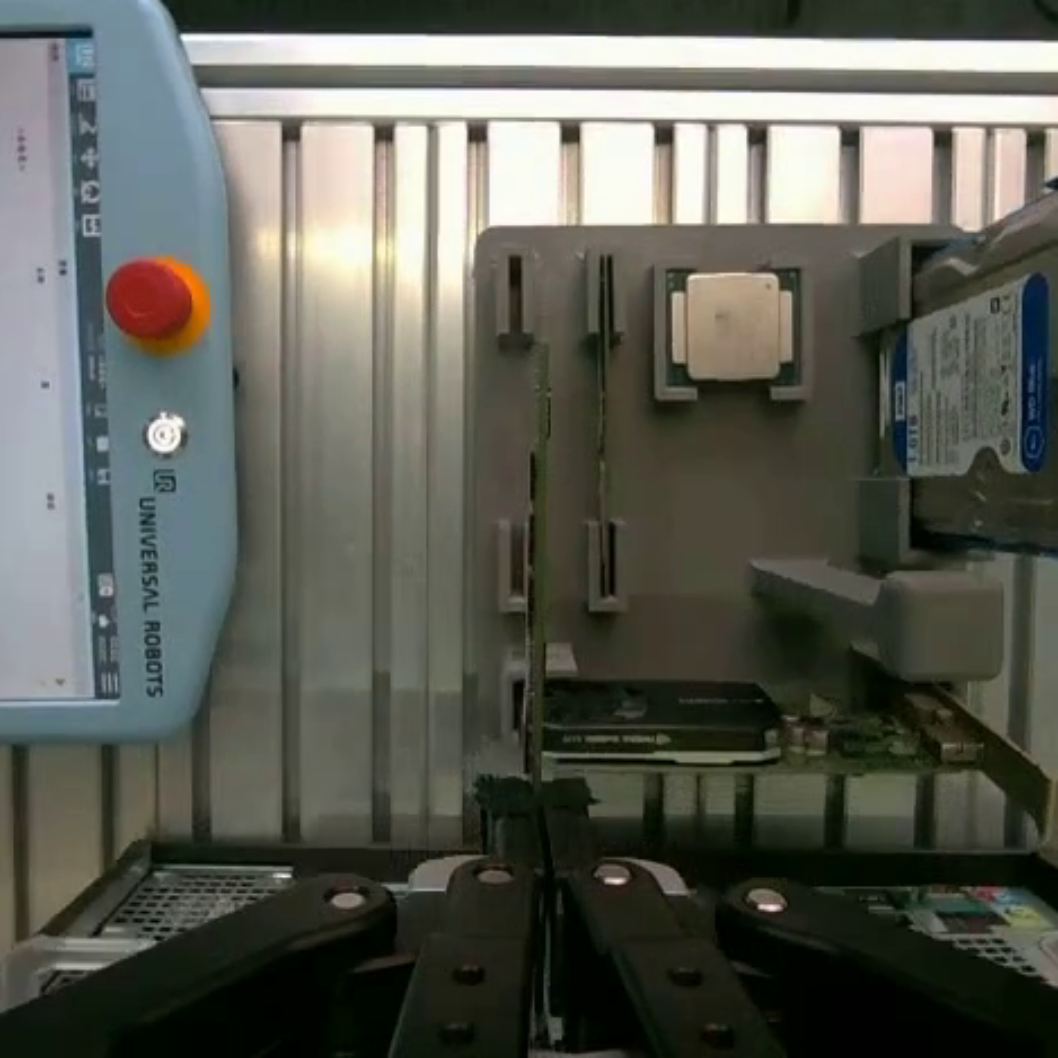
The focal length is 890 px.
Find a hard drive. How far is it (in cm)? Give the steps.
Position in the image: (1043, 371)
Opposite edges: (1043, 199), (1043, 549)
Size in the image = 549 − 199 = 350 px
Real size ≈ 10.4 cm
Distance = focal length × real size ÷ size in the image = 890 × 10.4 ÷ 350 = 26.4 cm
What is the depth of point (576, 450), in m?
0.376
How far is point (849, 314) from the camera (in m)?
0.374
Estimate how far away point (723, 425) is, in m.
0.376
